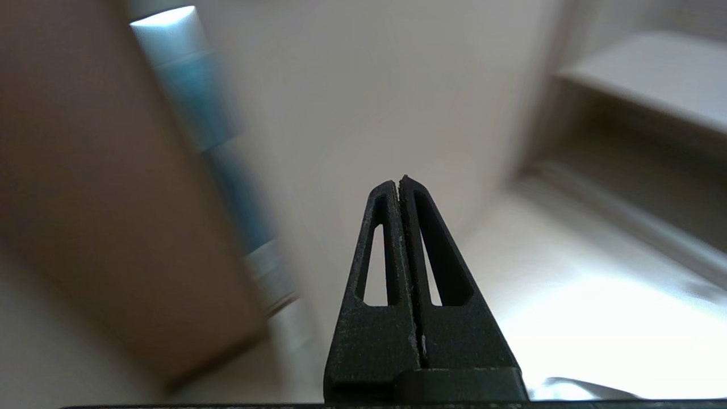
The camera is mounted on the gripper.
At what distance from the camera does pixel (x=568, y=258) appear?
Pixel (x=568, y=258) has a depth from the camera of 1082 millimeters.
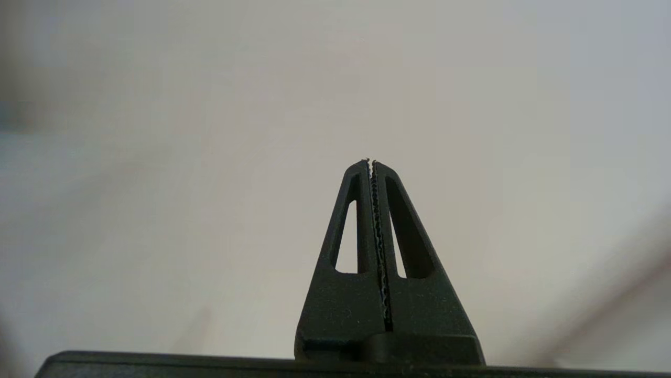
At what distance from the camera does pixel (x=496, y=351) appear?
Pixel (x=496, y=351) has a depth from the camera of 665 millimeters.
